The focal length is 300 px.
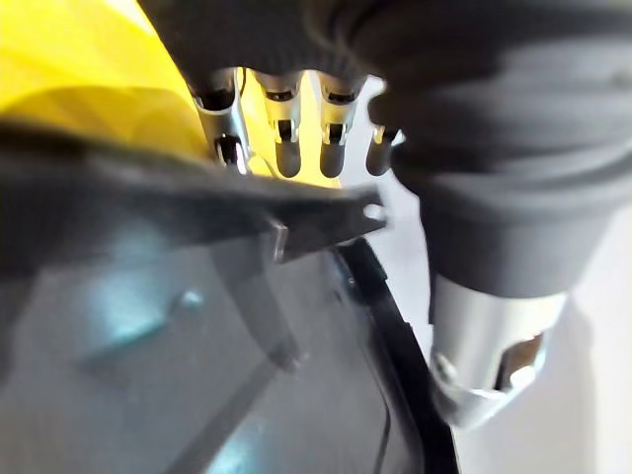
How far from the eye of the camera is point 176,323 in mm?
88

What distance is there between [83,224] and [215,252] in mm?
38

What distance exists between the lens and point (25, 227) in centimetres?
8.0

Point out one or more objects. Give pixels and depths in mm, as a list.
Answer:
- dark housing (187, 346): 88 mm

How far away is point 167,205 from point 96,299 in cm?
3.1

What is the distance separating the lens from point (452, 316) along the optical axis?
0.252ft

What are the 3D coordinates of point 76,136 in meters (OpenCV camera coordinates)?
(-0.076, -0.033, 0.093)

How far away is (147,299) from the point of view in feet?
0.28

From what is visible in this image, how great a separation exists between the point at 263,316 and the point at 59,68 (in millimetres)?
153

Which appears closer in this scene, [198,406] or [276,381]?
[198,406]

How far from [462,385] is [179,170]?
0.328 feet

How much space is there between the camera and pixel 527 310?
0.215ft

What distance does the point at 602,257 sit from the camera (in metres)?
0.51

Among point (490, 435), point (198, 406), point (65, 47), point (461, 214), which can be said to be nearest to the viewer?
point (461, 214)

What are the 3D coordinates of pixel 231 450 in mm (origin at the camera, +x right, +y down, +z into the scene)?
(-27, 61, 88)

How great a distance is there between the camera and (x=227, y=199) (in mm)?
89

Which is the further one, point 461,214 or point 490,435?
point 490,435

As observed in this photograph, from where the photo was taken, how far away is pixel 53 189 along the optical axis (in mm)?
78
